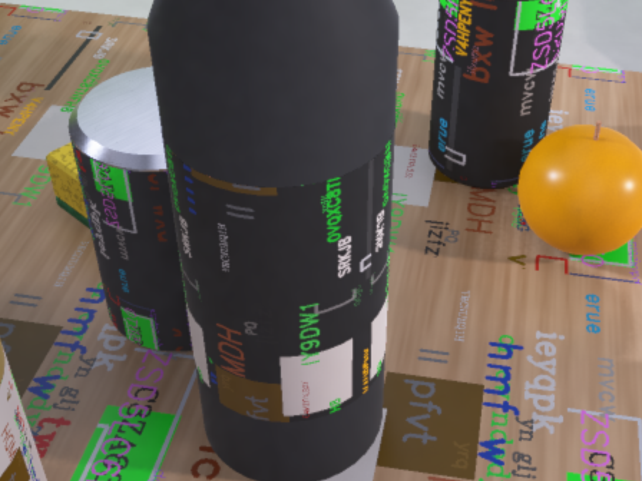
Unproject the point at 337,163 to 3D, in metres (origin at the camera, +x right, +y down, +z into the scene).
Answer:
(0.005, -0.023, 0.286)

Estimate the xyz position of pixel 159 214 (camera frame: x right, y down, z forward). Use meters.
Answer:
(-0.063, -0.011, 0.381)

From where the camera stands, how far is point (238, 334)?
33.1 centimetres

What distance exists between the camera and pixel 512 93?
0.481 m

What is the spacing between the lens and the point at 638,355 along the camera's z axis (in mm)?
431

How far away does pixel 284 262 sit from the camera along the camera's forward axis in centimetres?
30.5

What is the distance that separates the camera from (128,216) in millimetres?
384

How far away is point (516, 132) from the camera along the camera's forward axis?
1.634ft

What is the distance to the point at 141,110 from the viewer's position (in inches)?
15.34

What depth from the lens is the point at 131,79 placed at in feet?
1.339

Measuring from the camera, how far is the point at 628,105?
0.591 meters
